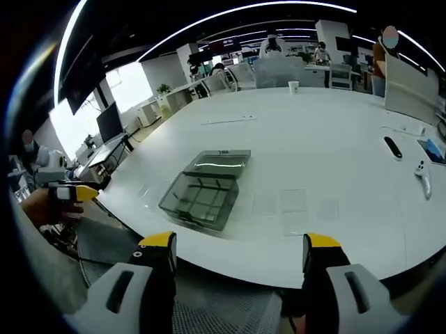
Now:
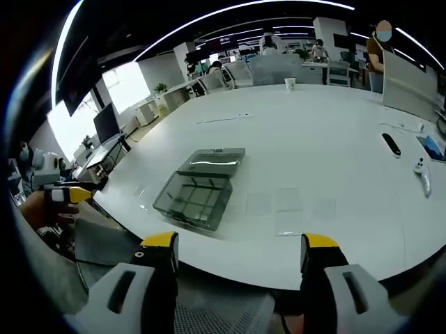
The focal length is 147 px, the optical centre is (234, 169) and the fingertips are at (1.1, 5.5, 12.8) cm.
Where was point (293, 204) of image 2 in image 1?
[299, 205]
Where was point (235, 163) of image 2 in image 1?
[241, 165]
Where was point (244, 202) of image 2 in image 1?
[251, 202]
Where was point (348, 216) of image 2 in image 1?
[350, 217]
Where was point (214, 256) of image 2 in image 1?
[220, 255]
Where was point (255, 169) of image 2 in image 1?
[260, 170]
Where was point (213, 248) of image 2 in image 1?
[219, 247]
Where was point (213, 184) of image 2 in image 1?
[219, 184]
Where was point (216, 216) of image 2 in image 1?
[223, 216]
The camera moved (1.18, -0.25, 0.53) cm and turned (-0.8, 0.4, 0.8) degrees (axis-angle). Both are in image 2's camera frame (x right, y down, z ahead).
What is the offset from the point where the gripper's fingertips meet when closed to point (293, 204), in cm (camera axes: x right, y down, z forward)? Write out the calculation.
In image 1: (299, 205)
Lens distortion: small
Corrected for the turn = (299, 205) rotated by (0.8, -0.4, -0.8) degrees = (298, 202)
Shift in x = 298 - 293 = 5 px, too small to triangulate
Depth by eye ≈ 27.0 cm
Right of the camera ≈ 11.9 cm
Down from the camera ≈ 7.0 cm
From the fingertips = (right, down, depth) - fingertips = (11.9, 7.0, 27.0) - (1.1, 5.5, 12.8) = (10.8, 1.5, 14.2) cm
If I closed now, would that point be between the fingertips? no
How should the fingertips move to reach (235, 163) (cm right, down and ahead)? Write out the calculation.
In image 1: (241, 165)
Lens distortion: small
Corrected for the turn = (241, 165) rotated by (0.8, -0.4, -0.8) degrees = (240, 163)
Shift in x = 240 - 235 = 5 px, too small to triangulate
Depth by eye ≈ 37.1 cm
Right of the camera ≈ 0.4 cm
Down from the camera ≈ -1.6 cm
From the fingertips = (right, down, depth) - fingertips = (0.4, -1.6, 37.1) - (1.1, 5.5, 12.8) = (-0.7, -7.1, 24.3) cm
If I closed now, would that point be between the fingertips? no
